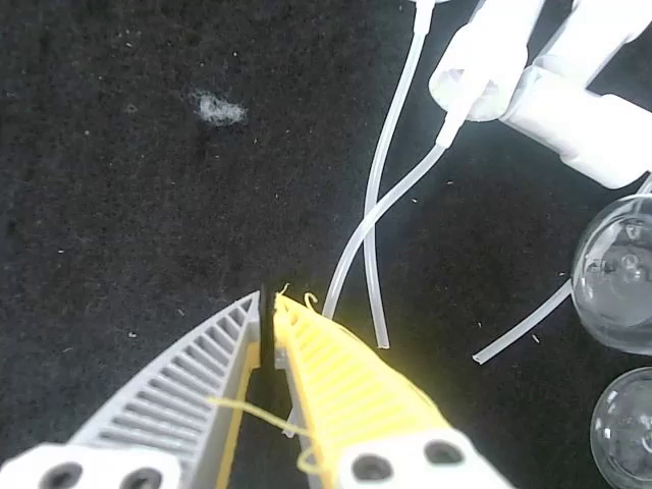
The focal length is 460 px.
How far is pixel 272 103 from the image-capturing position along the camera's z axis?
0.14 meters

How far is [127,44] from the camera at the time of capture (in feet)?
0.46

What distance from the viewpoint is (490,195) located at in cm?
14.2

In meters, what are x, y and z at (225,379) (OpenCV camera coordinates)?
(-0.018, 0.029, 0.096)

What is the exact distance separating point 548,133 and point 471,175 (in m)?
0.02

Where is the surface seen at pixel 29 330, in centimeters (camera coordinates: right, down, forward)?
(-8.1, 2.6, 13.2)

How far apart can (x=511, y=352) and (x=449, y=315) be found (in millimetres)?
22

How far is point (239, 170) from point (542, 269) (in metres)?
0.10

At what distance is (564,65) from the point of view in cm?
13.9

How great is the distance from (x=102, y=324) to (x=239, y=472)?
0.192ft

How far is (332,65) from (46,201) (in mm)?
94

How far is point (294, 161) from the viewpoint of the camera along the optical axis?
0.14m

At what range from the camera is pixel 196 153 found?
138 mm

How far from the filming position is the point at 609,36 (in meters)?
0.14

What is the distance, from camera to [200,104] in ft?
0.46

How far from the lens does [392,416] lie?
0.281ft

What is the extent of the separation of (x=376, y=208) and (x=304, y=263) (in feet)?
0.09

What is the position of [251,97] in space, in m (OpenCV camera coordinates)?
(-0.019, -0.043, 0.141)
